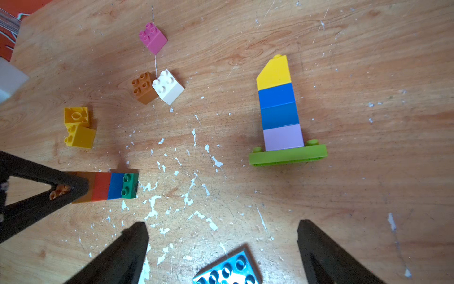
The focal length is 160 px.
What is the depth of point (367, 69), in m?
0.161
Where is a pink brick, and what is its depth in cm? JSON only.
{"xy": [152, 37], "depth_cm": 25.3}
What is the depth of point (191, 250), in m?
0.181
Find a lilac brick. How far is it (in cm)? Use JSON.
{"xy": [284, 137], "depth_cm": 14.3}
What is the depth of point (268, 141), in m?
0.147
